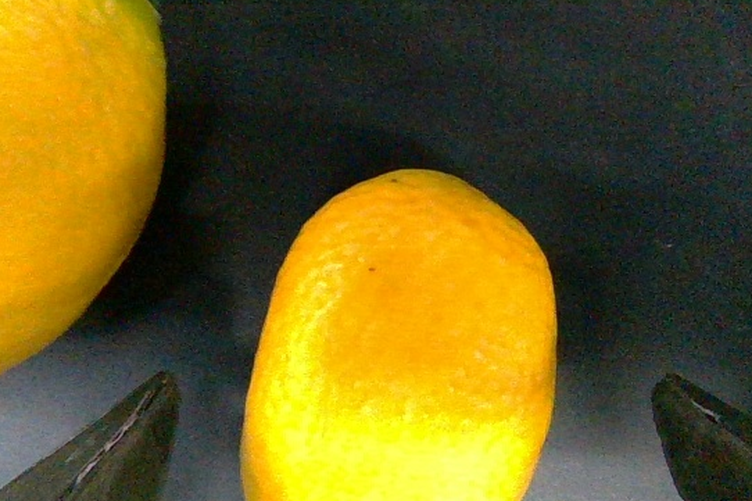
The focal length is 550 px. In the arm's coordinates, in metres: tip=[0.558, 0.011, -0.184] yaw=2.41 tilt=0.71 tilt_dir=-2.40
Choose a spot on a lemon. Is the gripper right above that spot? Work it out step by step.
Lemon: at (401, 380)
Going straight down, the gripper lands at: (409, 394)
Offset right in the picture ~ -0.005 m
Offset up in the picture ~ 0.002 m
Picture right, in the arm's axes = (cos(yaw), sin(yaw)) = (cos(2.41), sin(2.41)) = (-0.744, 0.668)
Picture up, in the arm's axes = (-sin(yaw), cos(yaw)) = (-0.668, -0.744)
Move = offset right * picture right + offset up * picture up = -0.005 * (-0.744, 0.668) + 0.002 * (-0.668, -0.744) = (0.002, -0.005) m
Target = tip + move = (0.558, 0.011) + (0.002, -0.005) = (0.560, 0.006) m
Length of the move = sqrt(0.002**2 + (-0.005)**2) = 0.005 m
Lined up (within 0.02 m)? 0.005 < 0.02, so yes
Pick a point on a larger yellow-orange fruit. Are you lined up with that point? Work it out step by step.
Larger yellow-orange fruit: at (20, 167)
Going straight down, the gripper lands at: (409, 394)
Offset right in the picture ~ -0.061 m
Offset up in the picture ~ 0.032 m
Picture right, in the arm's axes = (cos(yaw), sin(yaw)) = (cos(2.41), sin(2.41)) = (-0.744, 0.668)
Picture up, in the arm's axes = (-sin(yaw), cos(yaw)) = (-0.668, -0.744)
Move = offset right * picture right + offset up * picture up = -0.061 * (-0.744, 0.668) + 0.032 * (-0.668, -0.744) = (0.024, -0.065) m
Target = tip + move = (0.558, 0.011) + (0.024, -0.065) = (0.582, -0.054) m
Length of the move = sqrt(0.024**2 + (-0.065)**2) = 0.069 m
Lined up (within 0.02 m)? 0.069 >= 0.02, so no
